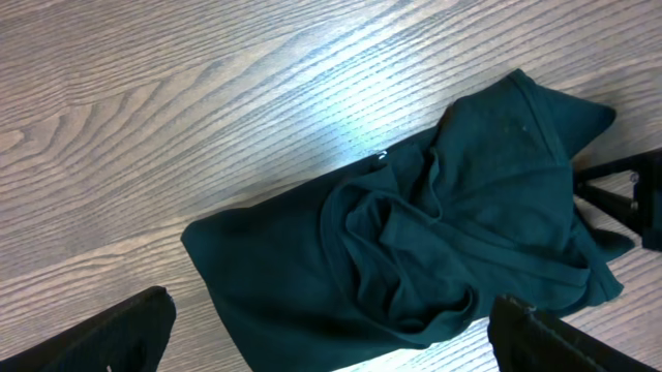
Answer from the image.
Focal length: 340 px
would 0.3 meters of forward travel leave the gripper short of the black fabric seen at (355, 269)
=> No.
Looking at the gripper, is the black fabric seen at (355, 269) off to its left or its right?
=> Right, judging by the image.
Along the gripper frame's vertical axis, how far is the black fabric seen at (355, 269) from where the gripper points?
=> Move the gripper 0.104 meters down.
